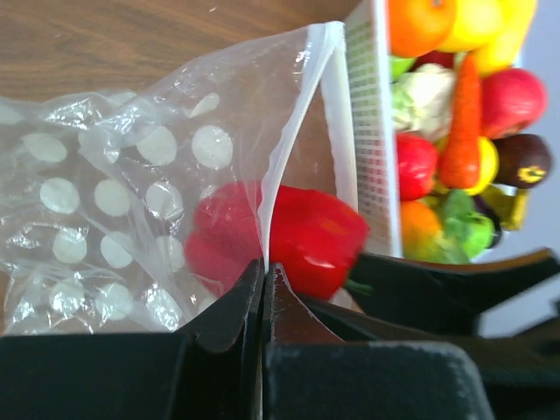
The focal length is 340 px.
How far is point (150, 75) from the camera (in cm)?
29.9
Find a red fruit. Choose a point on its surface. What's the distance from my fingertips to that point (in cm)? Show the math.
Where the fingertips would meet: at (266, 269), depth ≈ 14.8 cm
Red fruit: at (514, 94), depth ≈ 36.4 cm
Forward = object depth - fingertip depth = 36.4 - 14.8 = 21.6 cm
Right of the fingertips ≈ 25.5 cm
Down from the fingertips ≈ -15.3 cm
Distance = sqrt(forward^2 + right^2 + down^2) = sqrt(21.6^2 + 25.5^2 + (-15.3)^2) = 36.8 cm
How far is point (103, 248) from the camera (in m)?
0.26
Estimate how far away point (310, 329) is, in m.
0.08
